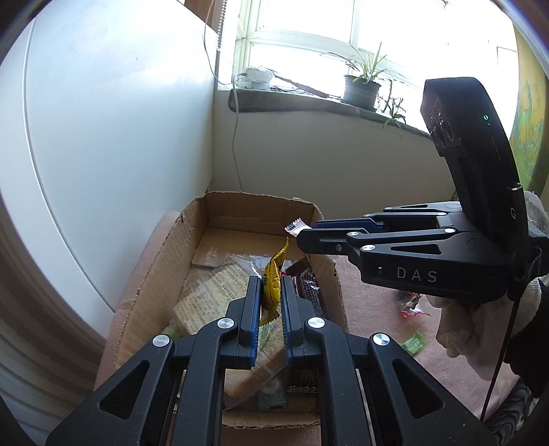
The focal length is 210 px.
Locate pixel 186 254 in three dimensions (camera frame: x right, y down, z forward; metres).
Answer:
(-0.103, 0.032, 0.244)

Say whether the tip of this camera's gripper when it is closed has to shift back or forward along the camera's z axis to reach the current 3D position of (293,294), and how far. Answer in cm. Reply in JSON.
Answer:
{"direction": "back", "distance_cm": 3.1}

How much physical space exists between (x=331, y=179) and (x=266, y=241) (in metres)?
0.53

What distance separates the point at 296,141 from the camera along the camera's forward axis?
656mm

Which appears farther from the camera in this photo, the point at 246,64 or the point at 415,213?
the point at 246,64

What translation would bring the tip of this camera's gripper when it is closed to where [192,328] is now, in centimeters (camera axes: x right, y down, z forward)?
(-6.4, 4.8, 2.1)

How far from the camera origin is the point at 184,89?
336 millimetres

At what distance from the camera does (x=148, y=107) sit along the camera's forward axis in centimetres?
22.7

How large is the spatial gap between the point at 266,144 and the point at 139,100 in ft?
1.64

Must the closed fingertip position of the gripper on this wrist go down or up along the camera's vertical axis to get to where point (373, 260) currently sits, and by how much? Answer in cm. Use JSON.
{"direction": "up", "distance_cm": 2.0}

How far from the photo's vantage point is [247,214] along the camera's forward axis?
0.30 metres

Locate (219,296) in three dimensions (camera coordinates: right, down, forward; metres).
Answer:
(-0.043, 0.058, 0.169)

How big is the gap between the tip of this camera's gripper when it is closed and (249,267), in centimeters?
5.5

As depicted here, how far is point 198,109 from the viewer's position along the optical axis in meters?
0.45

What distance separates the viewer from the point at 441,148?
4.15 inches

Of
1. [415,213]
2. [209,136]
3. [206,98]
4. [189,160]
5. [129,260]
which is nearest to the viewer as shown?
[415,213]

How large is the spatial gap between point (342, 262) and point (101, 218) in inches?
12.21

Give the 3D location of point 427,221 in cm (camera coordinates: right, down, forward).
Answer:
(11.1, -0.5, 11.9)

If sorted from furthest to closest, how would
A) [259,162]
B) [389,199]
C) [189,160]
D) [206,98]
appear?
[389,199]
[259,162]
[206,98]
[189,160]

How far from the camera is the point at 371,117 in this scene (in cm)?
60.2

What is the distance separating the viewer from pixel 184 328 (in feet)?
0.51

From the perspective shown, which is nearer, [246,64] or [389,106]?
[389,106]

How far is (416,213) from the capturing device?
130mm

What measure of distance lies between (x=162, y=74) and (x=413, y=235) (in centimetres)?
37.3

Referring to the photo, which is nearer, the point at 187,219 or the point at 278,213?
the point at 187,219

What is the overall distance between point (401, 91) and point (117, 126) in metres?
1.76

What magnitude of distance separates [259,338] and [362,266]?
0.09m
